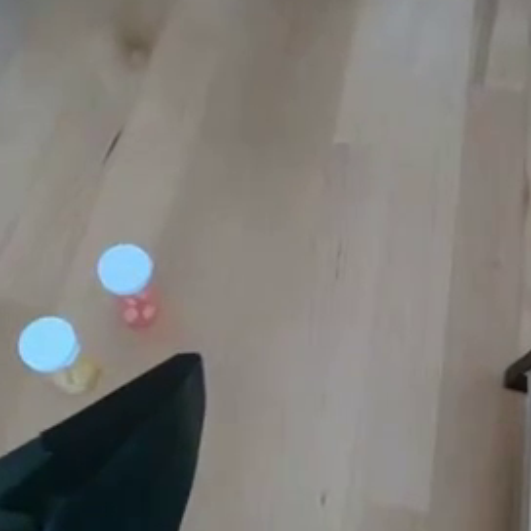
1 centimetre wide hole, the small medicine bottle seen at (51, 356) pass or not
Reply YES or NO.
NO.
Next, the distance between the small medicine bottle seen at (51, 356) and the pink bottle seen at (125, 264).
The small medicine bottle seen at (51, 356) and the pink bottle seen at (125, 264) are 5.8 centimetres apart.
